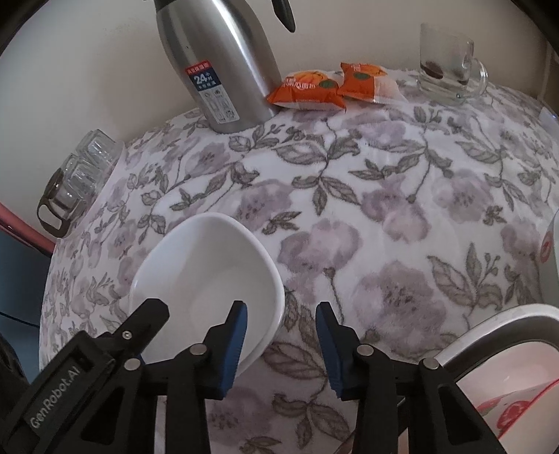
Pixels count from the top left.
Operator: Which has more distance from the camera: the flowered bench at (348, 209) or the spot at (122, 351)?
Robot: flowered bench at (348, 209)
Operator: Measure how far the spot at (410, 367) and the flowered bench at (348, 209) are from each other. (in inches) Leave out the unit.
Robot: 5.7
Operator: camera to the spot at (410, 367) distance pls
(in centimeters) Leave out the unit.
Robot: 6.4
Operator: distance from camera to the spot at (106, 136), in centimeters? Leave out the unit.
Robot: 36.0
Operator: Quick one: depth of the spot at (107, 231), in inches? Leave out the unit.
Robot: 11.4
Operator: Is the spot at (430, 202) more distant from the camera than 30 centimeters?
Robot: No
